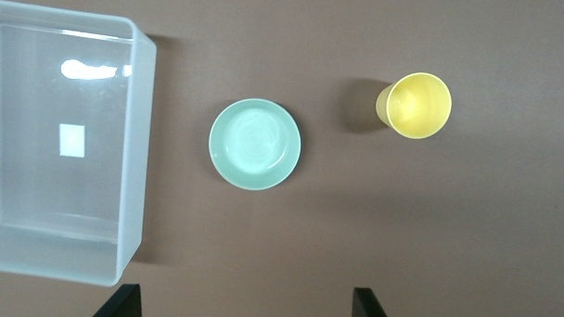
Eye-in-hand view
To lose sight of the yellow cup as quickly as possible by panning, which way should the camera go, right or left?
left
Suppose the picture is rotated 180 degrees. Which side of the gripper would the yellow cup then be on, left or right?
left
